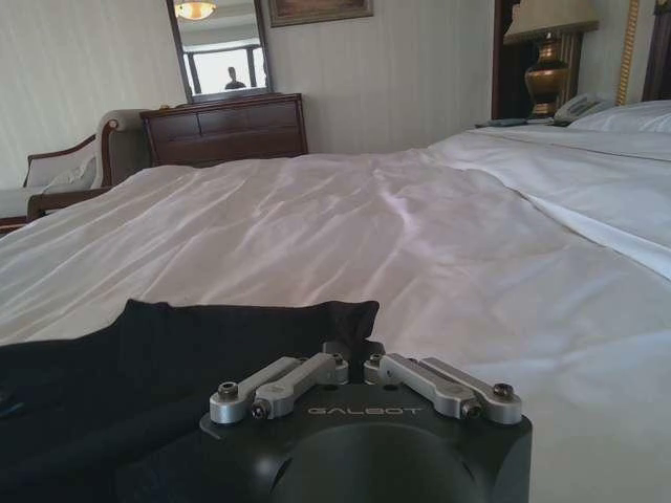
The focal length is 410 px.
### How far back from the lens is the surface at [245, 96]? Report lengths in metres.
Maybe 3.101 m.

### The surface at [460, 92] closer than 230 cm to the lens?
nope

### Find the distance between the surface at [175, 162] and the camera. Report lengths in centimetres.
The camera is 303.8 cm from the surface at [175, 162].

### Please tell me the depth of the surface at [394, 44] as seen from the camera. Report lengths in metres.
The depth is 3.262 m.

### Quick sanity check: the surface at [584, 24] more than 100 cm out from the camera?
yep

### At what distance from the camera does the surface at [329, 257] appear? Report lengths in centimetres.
Maybe 58.5 cm.

